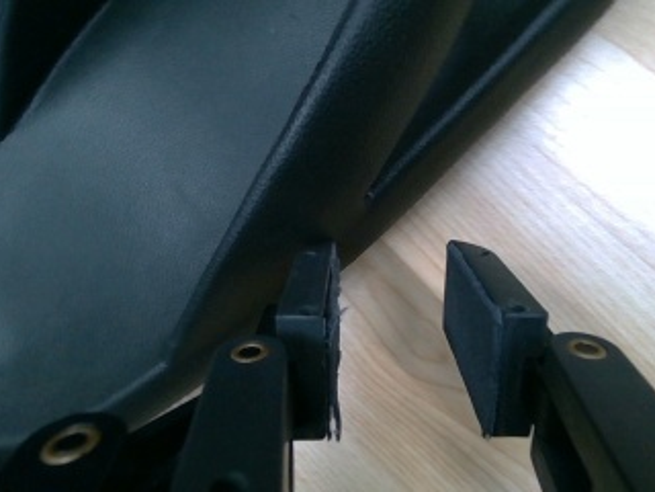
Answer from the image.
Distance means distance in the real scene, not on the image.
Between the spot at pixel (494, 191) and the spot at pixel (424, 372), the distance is 55 mm.
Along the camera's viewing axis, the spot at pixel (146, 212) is 136 mm out.
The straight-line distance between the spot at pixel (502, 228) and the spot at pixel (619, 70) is 57 mm.
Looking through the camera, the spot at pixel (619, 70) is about 122 mm away.
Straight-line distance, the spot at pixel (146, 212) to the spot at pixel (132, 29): 66 mm.
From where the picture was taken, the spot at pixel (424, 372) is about 124 mm away.
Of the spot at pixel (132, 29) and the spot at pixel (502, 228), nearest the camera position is the spot at pixel (502, 228).
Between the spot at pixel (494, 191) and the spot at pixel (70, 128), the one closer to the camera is the spot at pixel (494, 191).
